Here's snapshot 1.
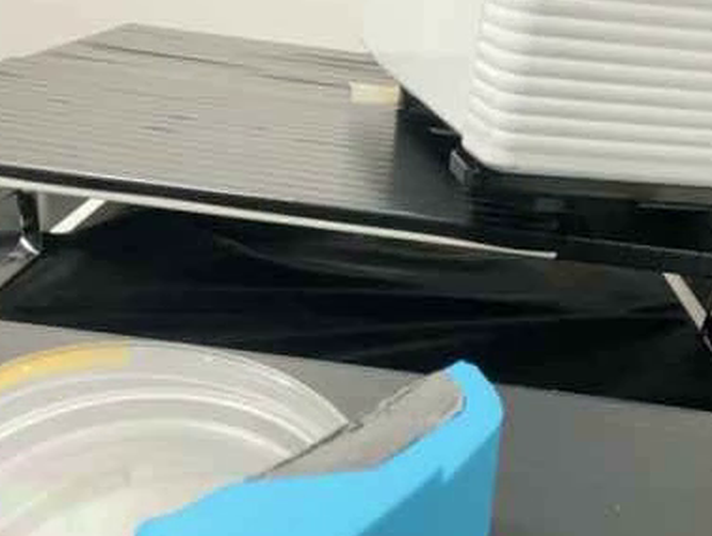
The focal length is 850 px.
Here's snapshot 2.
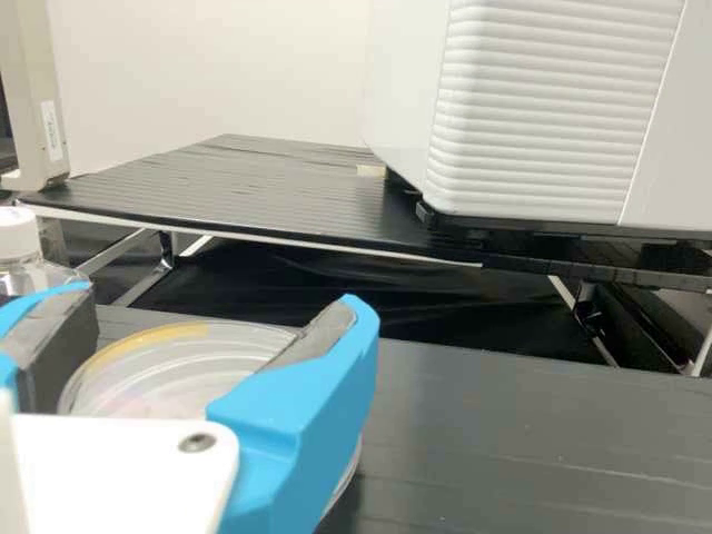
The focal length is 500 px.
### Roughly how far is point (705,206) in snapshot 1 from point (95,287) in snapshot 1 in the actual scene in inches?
I get 19in.

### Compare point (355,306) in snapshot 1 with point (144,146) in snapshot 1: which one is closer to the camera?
Point (144,146) in snapshot 1 sits closer.

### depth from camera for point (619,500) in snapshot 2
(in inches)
It's 6in away.

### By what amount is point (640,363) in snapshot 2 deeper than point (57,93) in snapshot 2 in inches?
About 3in further away.

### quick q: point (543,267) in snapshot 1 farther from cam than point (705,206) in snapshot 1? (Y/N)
Y

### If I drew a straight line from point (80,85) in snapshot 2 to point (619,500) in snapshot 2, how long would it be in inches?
That's roughly 51in.

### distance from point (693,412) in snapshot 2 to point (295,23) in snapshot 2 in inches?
Best guess: 41in.

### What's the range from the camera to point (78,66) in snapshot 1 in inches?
It's about 26in away.

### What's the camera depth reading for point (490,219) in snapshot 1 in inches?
Its depth is about 16in.

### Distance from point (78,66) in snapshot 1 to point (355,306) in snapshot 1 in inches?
It comes to 11in.

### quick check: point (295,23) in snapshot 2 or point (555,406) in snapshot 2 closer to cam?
Point (555,406) in snapshot 2 is in front.

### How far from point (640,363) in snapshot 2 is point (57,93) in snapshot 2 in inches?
Straight line: 24in.

